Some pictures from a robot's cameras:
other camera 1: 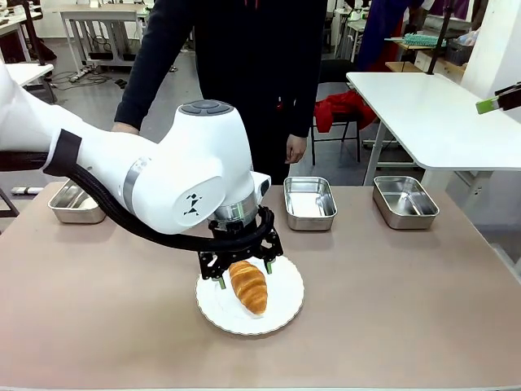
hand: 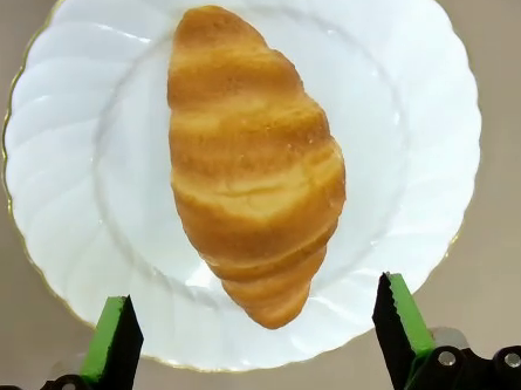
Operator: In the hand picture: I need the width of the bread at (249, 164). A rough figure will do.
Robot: 7 centimetres
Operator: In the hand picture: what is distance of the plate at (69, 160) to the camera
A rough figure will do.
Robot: 17 centimetres
